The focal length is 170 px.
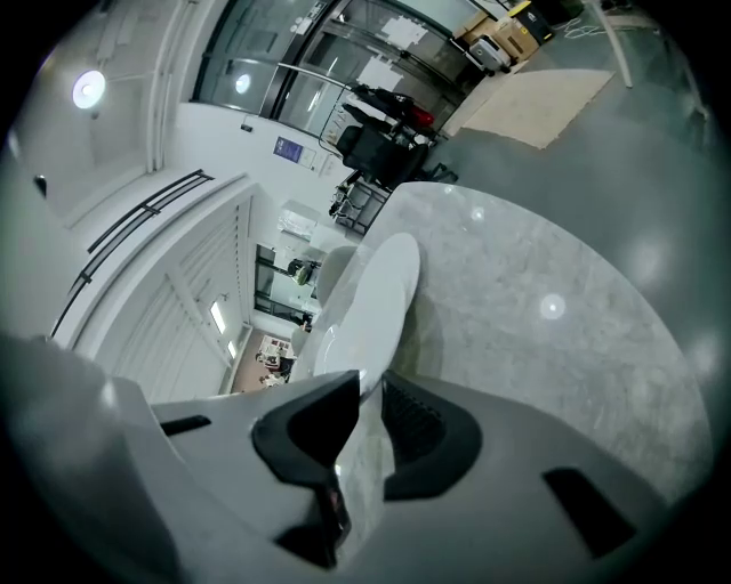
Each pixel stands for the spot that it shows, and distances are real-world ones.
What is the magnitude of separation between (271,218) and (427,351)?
3.709 m

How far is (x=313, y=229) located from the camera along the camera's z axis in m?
2.770

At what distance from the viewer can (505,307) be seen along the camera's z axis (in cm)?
8.2

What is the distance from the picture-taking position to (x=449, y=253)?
0.138m

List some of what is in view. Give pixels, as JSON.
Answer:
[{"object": "held plate", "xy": [376, 300]}]

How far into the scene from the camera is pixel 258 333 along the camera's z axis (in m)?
4.283

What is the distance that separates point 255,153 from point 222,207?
3.644ft

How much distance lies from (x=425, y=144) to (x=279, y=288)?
4.313m

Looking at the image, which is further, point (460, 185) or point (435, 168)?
point (435, 168)

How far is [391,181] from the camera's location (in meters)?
1.587

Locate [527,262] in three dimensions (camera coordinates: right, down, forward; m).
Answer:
(0.087, -0.014, 0.077)

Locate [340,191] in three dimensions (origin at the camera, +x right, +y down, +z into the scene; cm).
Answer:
(-44.1, -137.6, 223.8)

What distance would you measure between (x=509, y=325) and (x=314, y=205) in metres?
3.259

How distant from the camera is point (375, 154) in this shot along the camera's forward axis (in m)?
1.517

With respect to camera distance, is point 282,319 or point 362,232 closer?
point 362,232

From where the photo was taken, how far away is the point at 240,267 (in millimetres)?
3591

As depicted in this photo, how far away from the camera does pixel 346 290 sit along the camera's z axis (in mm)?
391
